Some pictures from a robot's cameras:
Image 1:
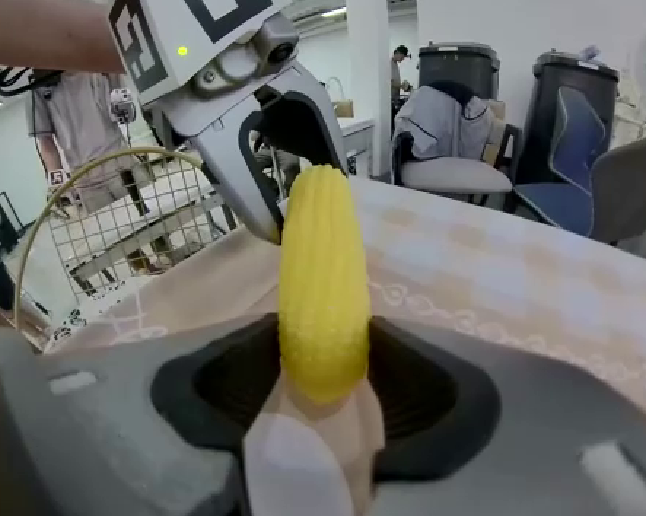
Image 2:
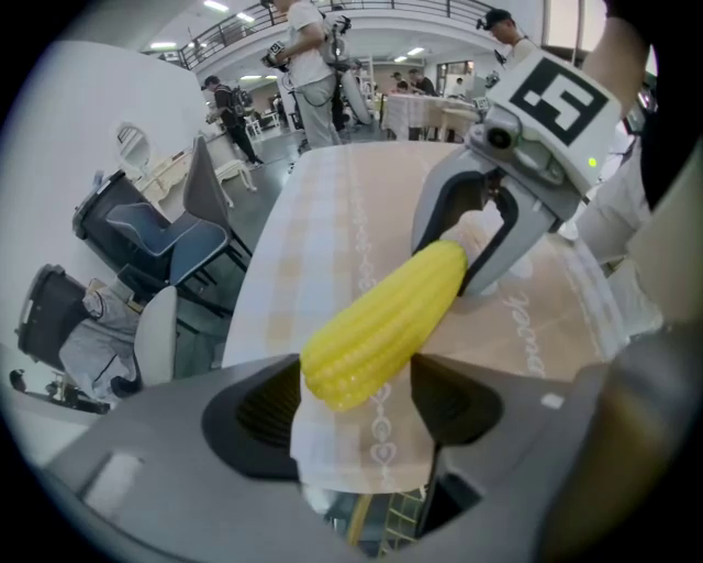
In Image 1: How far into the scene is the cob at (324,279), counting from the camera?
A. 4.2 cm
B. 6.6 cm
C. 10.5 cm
C
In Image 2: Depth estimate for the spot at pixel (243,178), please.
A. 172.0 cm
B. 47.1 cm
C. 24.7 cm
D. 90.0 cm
A
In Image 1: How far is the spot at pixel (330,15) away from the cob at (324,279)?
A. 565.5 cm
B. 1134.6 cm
A
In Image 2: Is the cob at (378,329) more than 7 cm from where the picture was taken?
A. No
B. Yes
B
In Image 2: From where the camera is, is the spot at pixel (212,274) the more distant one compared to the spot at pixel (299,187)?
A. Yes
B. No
A
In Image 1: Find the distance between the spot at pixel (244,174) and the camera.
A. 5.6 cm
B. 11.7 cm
B
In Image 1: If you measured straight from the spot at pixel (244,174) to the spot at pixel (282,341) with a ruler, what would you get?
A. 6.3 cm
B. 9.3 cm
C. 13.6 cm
B
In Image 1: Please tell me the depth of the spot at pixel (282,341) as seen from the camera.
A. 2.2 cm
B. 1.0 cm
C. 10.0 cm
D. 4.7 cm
C
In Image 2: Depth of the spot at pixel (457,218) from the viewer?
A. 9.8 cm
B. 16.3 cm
B
